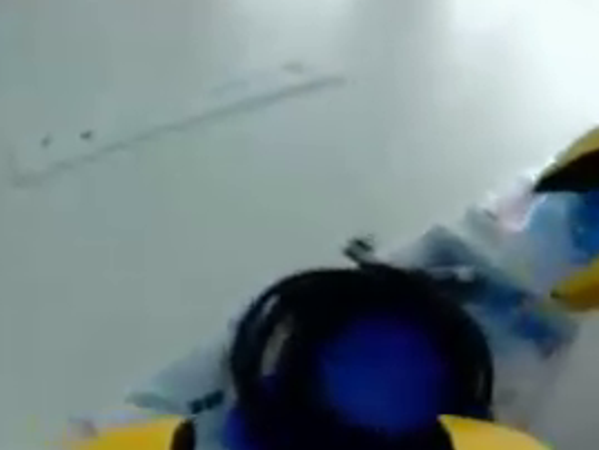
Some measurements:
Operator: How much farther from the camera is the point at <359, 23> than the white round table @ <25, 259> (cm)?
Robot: 30.0 cm
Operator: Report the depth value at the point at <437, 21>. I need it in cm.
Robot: 58.7 cm
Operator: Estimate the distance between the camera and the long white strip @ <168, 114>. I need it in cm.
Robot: 35.7 cm
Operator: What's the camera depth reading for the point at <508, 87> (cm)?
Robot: 45.1 cm
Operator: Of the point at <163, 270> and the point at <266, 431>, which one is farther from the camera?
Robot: The point at <163, 270>
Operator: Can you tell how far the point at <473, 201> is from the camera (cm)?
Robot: 30.9 cm
